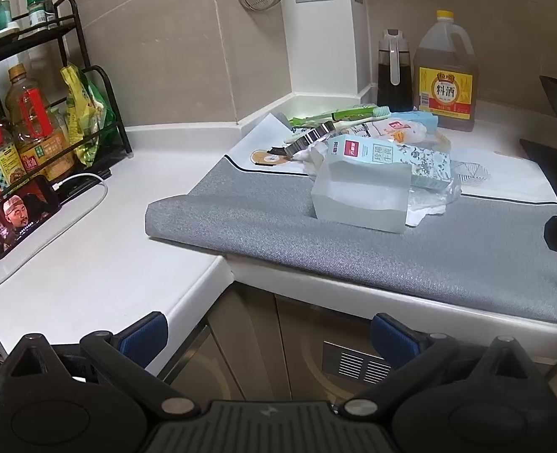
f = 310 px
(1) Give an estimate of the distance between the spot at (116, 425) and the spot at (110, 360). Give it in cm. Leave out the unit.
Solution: 3.2
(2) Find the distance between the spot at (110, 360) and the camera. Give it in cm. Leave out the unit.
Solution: 7.4
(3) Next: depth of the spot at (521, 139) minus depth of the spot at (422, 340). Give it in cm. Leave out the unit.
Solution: 41.6
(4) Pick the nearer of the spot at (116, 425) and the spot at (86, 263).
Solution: spot at (116, 425)
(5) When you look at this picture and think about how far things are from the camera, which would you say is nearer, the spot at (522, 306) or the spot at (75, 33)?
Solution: spot at (522, 306)
